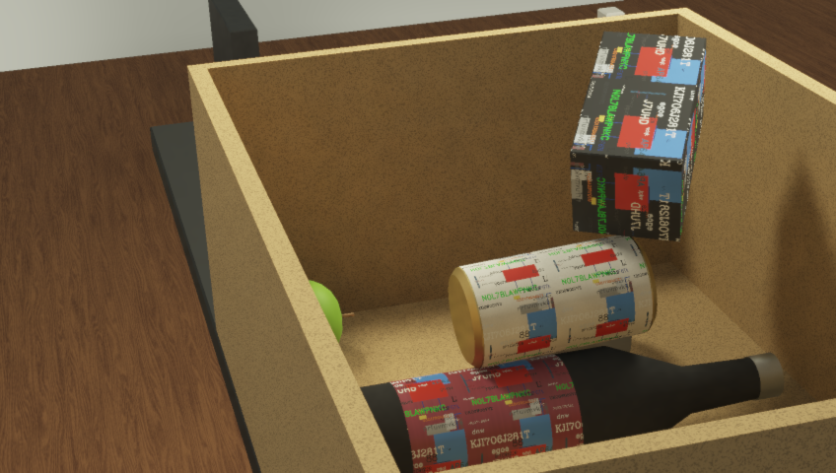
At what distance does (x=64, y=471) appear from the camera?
2.725m

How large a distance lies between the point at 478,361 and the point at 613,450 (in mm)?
345

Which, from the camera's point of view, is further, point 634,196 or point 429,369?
point 429,369

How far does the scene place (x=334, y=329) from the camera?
1.080 meters

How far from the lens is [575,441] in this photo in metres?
0.915

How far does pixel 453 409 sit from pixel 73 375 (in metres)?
2.297

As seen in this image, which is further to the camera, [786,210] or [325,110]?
[325,110]

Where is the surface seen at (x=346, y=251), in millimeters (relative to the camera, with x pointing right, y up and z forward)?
(-57, -12, 1159)

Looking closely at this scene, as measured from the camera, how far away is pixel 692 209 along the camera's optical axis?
1.183 m

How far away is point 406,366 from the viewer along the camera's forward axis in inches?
43.12

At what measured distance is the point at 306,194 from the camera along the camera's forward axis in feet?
3.713

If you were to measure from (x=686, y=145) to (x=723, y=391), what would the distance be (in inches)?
6.70

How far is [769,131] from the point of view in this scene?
1.034 m

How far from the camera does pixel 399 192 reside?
3.779 ft

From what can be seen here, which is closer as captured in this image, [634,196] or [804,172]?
[634,196]

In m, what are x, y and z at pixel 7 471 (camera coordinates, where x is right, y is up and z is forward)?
(-0.768, -0.440, 2.733)

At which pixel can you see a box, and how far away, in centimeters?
(638, 136), 90.9 centimeters

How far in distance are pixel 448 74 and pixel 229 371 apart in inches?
11.10
